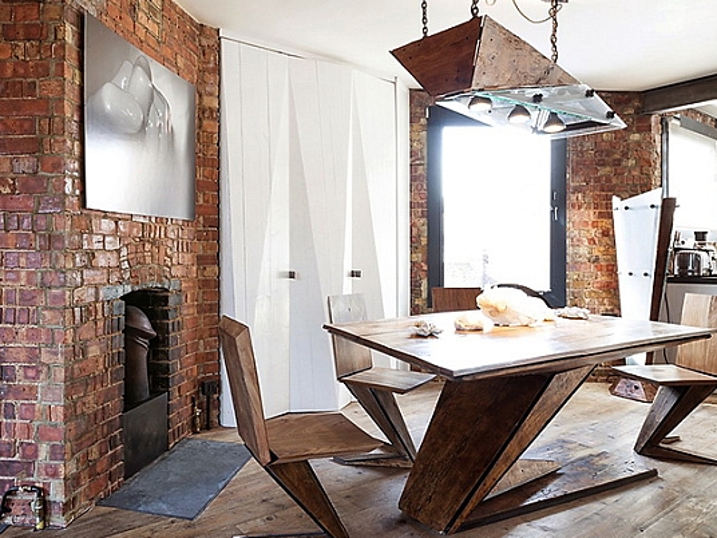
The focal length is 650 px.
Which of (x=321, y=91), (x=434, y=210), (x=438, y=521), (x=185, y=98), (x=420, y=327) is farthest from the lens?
(x=434, y=210)

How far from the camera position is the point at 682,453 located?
143 inches

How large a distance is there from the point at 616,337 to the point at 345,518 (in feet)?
4.55

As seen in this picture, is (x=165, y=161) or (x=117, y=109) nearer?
(x=117, y=109)

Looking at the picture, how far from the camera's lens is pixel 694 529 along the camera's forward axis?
275 cm

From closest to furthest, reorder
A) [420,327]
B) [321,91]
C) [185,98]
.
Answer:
[420,327] < [185,98] < [321,91]

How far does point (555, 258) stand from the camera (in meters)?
5.77

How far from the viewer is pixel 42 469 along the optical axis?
2.51 metres

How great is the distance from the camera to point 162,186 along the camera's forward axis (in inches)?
133

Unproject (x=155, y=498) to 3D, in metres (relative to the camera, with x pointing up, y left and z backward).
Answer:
(-1.02, 0.90, -2.82)

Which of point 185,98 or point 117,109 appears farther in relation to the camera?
point 185,98

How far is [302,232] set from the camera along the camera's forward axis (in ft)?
14.7

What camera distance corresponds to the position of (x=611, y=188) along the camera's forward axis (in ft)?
18.8

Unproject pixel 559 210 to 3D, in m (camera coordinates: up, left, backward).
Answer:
(0.50, -1.69, -5.75)

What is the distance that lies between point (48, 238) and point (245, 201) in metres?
1.75

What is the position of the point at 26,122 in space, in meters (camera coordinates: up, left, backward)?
(0.58, 1.33, -2.48)

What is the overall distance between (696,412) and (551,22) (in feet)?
9.08

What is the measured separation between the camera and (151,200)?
324cm

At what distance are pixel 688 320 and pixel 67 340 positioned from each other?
3274 mm

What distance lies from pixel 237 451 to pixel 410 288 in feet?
7.44

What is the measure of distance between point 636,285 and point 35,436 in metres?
4.48

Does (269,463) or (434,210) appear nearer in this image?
(269,463)

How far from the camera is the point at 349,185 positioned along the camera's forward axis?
4789 millimetres
